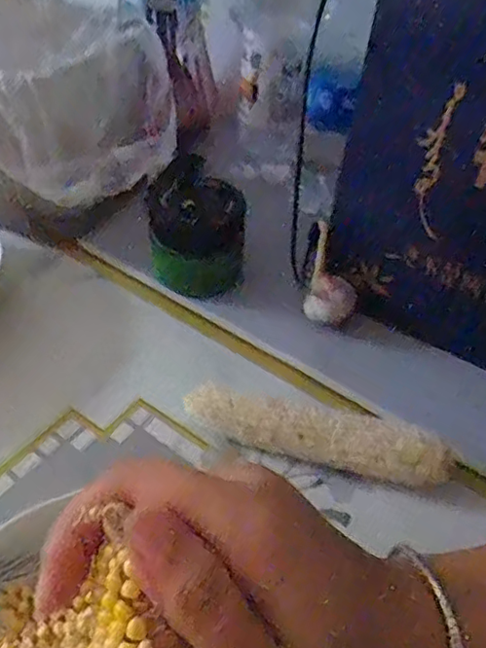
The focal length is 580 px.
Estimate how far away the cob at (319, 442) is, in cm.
34.6
